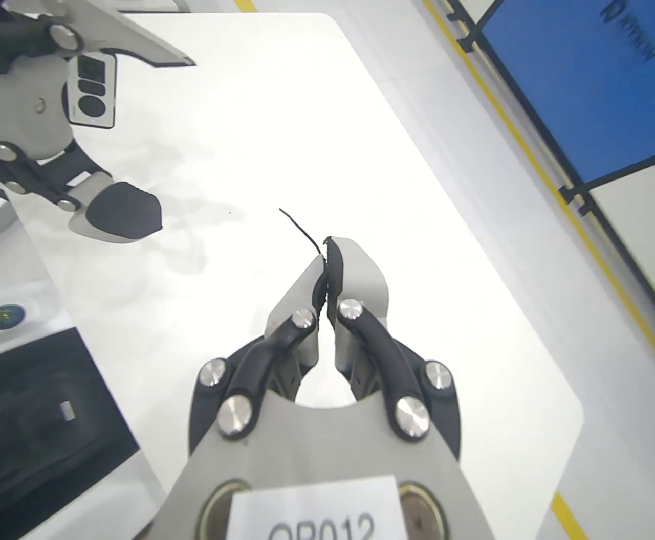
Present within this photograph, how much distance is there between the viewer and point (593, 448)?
1246 mm

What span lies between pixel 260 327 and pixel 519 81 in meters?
2.391

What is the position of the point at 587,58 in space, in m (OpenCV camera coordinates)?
(1.525, -1.184, 1.379)

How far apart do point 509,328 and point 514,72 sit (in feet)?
6.975

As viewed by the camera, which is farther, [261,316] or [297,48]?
[297,48]

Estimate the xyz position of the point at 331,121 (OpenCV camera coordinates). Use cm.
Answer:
(0.0, -24.6, 42.2)

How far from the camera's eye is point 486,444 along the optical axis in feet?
1.186

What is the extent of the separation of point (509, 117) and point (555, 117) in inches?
10.47

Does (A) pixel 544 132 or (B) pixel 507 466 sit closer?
(B) pixel 507 466

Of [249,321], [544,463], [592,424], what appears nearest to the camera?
[249,321]

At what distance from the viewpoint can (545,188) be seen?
1.641 m

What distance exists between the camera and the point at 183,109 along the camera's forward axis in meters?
0.333

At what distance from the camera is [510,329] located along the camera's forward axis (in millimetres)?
434

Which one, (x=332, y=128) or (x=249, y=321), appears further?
(x=332, y=128)

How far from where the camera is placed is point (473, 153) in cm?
151.8

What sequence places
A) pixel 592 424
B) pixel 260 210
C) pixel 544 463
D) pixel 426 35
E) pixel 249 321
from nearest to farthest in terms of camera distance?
pixel 249 321
pixel 260 210
pixel 544 463
pixel 592 424
pixel 426 35

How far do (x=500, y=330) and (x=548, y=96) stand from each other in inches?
80.44

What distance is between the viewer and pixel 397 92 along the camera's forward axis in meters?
1.452

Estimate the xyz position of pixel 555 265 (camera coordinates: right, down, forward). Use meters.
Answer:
(1.446, 0.064, 1.502)

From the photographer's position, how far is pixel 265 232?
1.081ft

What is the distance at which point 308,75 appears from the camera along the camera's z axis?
43.1 cm

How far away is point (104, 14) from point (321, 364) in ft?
1.125

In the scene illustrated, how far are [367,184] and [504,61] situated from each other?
2.143m
